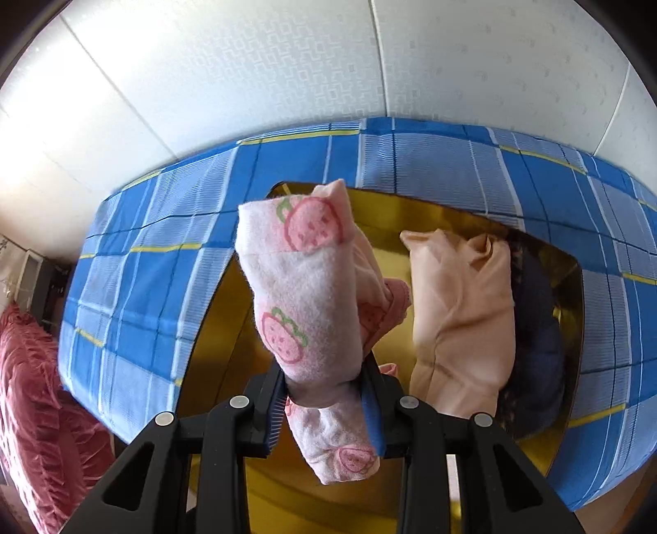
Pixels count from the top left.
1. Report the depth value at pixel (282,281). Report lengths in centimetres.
~7.9cm
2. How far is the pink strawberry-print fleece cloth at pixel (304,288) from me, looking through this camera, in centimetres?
~7.8cm
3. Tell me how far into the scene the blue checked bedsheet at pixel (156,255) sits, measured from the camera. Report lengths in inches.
~11.8in
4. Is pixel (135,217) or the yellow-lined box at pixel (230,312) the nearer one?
The yellow-lined box at pixel (230,312)
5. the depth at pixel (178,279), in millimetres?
~273mm
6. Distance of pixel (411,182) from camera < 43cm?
Yes
